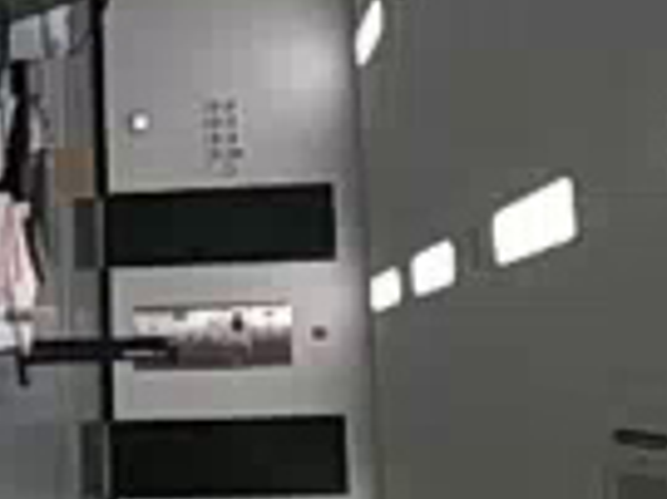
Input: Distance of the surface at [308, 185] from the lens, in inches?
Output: 379.9 inches
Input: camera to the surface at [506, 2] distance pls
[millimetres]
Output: 5814 millimetres
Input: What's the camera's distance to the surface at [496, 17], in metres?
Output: 6.014 metres
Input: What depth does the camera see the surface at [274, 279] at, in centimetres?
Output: 959.9 centimetres
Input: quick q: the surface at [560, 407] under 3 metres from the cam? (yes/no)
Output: no
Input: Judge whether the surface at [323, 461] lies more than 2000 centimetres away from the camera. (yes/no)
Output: no
